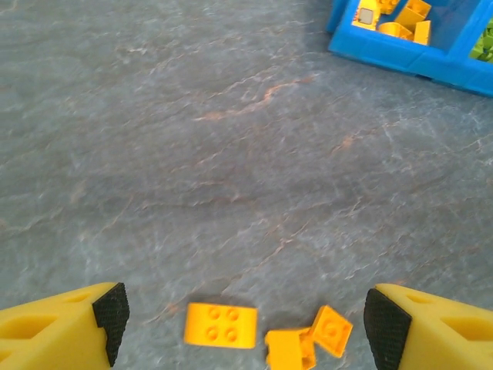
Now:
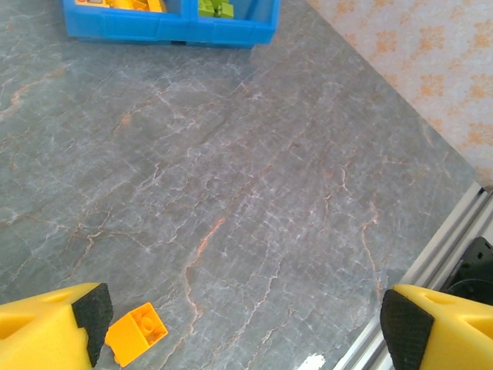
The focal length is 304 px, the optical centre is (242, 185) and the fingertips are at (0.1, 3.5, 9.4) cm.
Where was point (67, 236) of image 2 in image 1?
[266, 231]
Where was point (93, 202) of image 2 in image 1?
[295, 210]
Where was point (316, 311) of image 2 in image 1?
out of view
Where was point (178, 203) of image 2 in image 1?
[366, 244]
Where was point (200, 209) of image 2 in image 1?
[384, 261]
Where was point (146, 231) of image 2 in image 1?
[328, 258]
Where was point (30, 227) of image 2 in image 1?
[243, 211]
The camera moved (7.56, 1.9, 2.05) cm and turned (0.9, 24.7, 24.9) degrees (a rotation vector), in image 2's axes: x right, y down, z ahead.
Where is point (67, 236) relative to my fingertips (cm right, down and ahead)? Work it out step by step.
Same point in image 1: (266, 231)
Lens distortion: small
Corrected for the turn = (266, 231) rotated by (-0.9, -24.7, -24.9) degrees = (154, 252)
Shift in x = 154 - 67 = 87 px
Pixels from centre = 154 - 242 = -88 px
Depth = (focal length * move right - pixels from centre * move ahead) / shift = (304 * 7.56 - (-88) * 2.05) / 87 = (2298.24 - (-180.4)) / 87 = 2478.64 / 87 = 28.5 cm
Right of the camera ≈ -16.6 cm
Down from the camera ≈ 4.8 cm
From the fingertips = (right, down, depth) - fingertips = (-16.6, 4.8, 28.5) - (0.1, 3.5, 9.4) = (-16.7, 1.3, 19.1) cm
Between the fingers? no
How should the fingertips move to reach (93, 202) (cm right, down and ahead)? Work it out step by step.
Same point in image 1: (295, 210)
Lens distortion: small
Corrected for the turn = (295, 210) rotated by (-0.9, -24.7, -24.9) degrees = (173, 219)
Shift in x = 173 - 93 = 80 px
Pixels from centre = 173 - 242 = -69 px
Depth = (focal length * move right - pixels from centre * move ahead) / shift = (304 * 7.56 - (-69) * 2.05) / 80 = (2298.24 - (-141.45)) / 80 = 2439.69 / 80 = 30.5 cm
Right of the camera ≈ -15.1 cm
Down from the camera ≈ 1.7 cm
From the fingertips = (right, down, depth) - fingertips = (-15.1, 1.7, 30.5) - (0.1, 3.5, 9.4) = (-15.2, -1.8, 21.1) cm
Between the fingers? no
